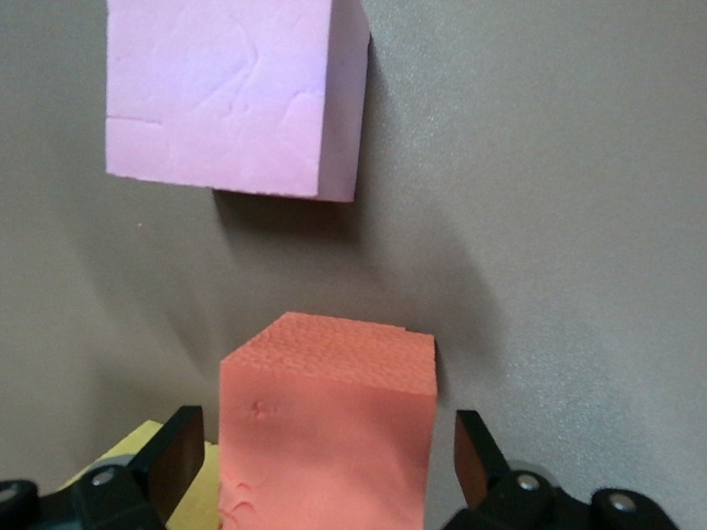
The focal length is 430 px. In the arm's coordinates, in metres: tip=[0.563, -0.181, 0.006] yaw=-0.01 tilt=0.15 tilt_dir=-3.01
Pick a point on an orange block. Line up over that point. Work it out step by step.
Orange block: at (329, 398)
Going straight down, the gripper lands at: (330, 431)
Offset right in the image ≈ 0.011 m
Offset up in the image ≈ 0.034 m
Image right, in the arm's axes = (cos(yaw), sin(yaw)) = (cos(-0.01), sin(-0.01)) = (1.000, -0.010)
Image up, in the arm's axes = (-sin(yaw), cos(yaw)) = (0.010, 1.000)
Move = offset right × image right + offset up × image up = 0.011 × (1.000, -0.010) + 0.034 × (0.010, 1.000) = (0.011, 0.034) m
Target = tip + move = (0.563, -0.181) + (0.011, 0.034) = (0.574, -0.147) m
Distance to move = √(0.011² + 0.034²) = 0.036 m
Lined up already (within 0.02 m)? 0.036 ≥ 0.02, so no
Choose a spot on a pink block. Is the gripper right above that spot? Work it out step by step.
Pink block: at (236, 94)
Going straight down, the gripper lands at: (330, 431)
Offset right in the image ≈ -0.010 m
Offset up in the image ≈ 0.113 m
Image right, in the arm's axes = (cos(yaw), sin(yaw)) = (cos(-0.01), sin(-0.01)) = (1.000, -0.010)
Image up, in the arm's axes = (-sin(yaw), cos(yaw)) = (0.010, 1.000)
Move = offset right × image right + offset up × image up = -0.010 × (1.000, -0.010) + 0.113 × (0.010, 1.000) = (-0.009, 0.113) m
Target = tip + move = (0.563, -0.181) + (-0.009, 0.113) = (0.554, -0.068) m
Distance to move = √((-0.009)² + 0.113²) = 0.113 m
Lined up (within 0.02 m)? 0.113 ≥ 0.02, so no
